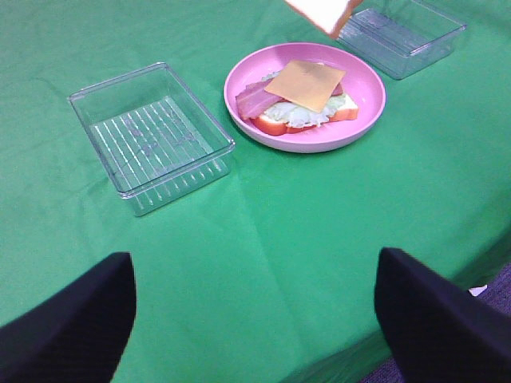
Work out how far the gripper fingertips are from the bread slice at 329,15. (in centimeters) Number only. 36.0
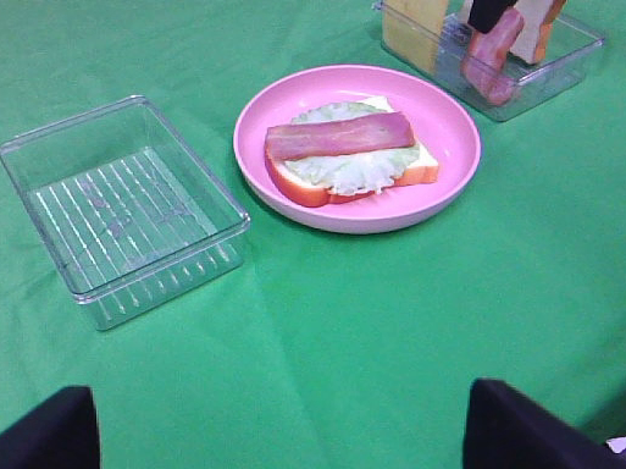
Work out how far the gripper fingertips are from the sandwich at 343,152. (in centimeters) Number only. 41.1
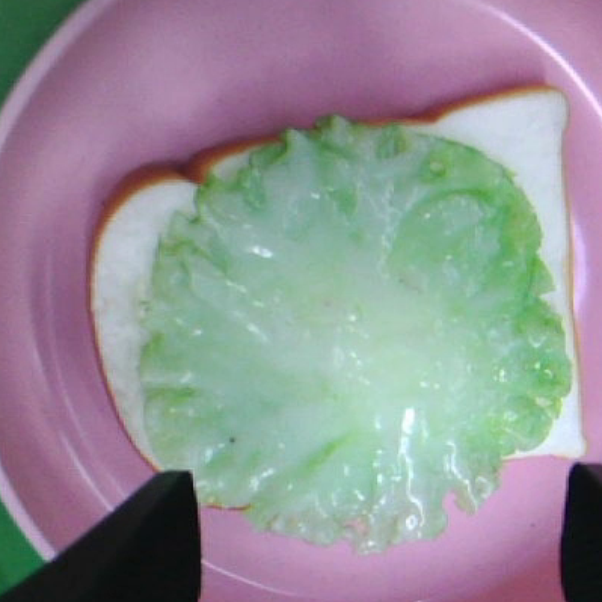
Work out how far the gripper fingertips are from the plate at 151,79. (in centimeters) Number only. 12.3
